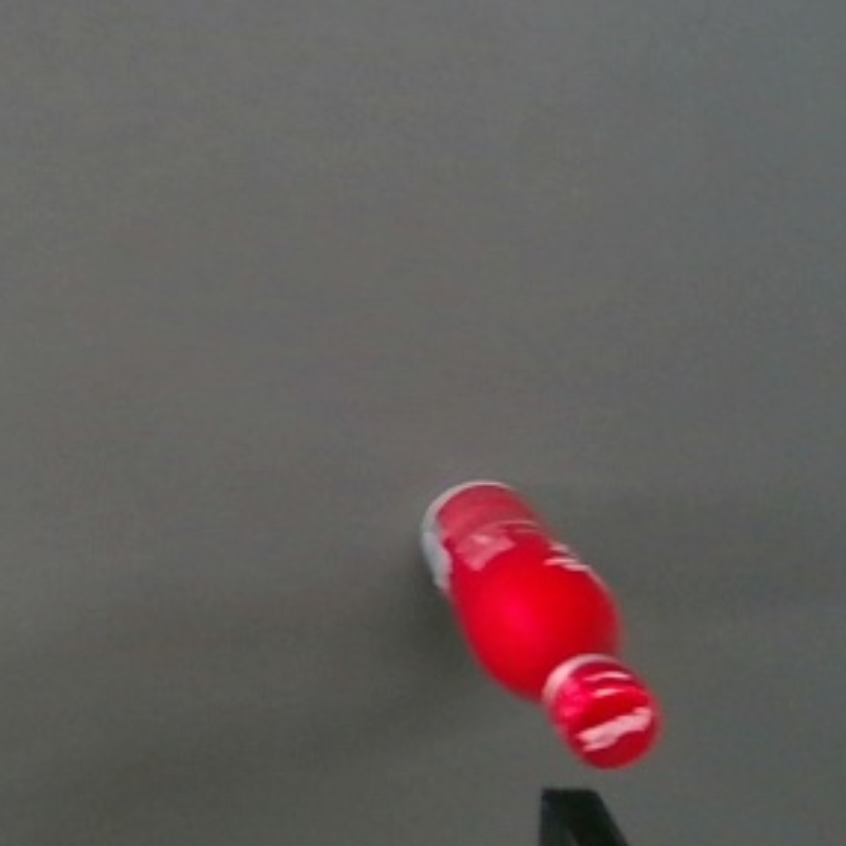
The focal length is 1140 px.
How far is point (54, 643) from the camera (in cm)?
50.7
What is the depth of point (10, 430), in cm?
48.8
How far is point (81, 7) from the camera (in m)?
0.458
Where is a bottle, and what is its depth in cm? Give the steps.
Location: (533, 607)
Endpoints: (489, 673), (594, 573)
Size in pixels = √((594 - 489)² + (673 - 573)²) = 145 px
Physical size ≈ 5.0 cm
Distance = focal length · physical size / size in pixels = 1140 · 5.0 / 145 = 39.3 cm
